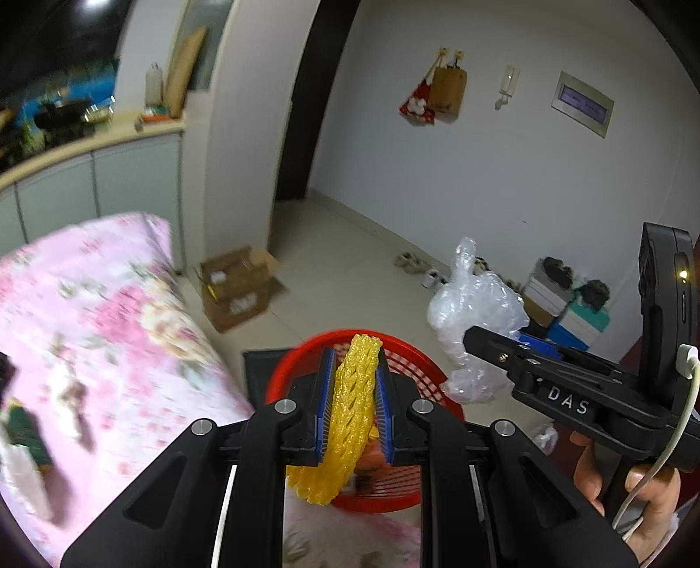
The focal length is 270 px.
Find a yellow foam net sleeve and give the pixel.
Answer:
(350, 411)

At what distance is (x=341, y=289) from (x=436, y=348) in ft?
1.934

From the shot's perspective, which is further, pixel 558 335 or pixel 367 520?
pixel 558 335

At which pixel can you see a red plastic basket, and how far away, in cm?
(285, 372), 24.3 cm

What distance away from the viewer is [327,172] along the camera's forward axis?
217.2cm

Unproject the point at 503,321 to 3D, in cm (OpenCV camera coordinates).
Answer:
(10.4, 2.1, 16.1)

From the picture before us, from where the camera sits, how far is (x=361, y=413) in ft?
0.327

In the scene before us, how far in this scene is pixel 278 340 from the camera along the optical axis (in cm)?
108.2

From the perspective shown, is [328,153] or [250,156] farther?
[328,153]

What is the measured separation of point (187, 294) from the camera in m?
1.109

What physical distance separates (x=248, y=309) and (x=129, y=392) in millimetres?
951

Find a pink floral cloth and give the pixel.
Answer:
(88, 306)

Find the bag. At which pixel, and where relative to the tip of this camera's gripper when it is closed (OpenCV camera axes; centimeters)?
[477,306], offset (8.5, -2.4, 3.5)

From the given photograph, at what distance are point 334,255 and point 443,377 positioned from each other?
4.794ft

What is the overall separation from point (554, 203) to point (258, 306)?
1.714 m

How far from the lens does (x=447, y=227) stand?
5.659 feet

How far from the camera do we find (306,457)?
6.4 centimetres

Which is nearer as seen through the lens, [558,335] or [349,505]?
[349,505]

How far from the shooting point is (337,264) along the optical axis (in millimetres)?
1629

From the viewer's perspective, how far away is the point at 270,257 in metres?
1.104

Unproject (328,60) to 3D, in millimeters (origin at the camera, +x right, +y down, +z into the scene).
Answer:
(-163, -1803, 1531)
